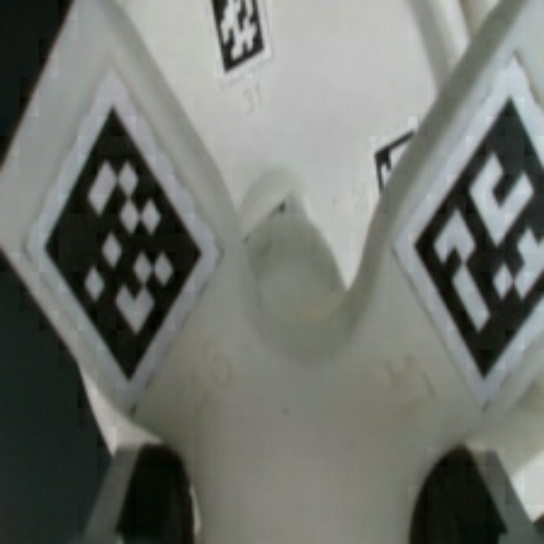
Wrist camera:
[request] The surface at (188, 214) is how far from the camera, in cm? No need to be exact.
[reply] About 6 cm.
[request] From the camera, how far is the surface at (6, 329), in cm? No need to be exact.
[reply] The depth is 20 cm.
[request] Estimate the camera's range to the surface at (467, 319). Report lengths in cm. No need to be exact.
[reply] Close to 7 cm.
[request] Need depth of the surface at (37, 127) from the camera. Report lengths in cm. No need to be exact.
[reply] The depth is 6 cm.
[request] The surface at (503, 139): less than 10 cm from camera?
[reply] yep
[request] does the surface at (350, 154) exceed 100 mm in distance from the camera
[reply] yep
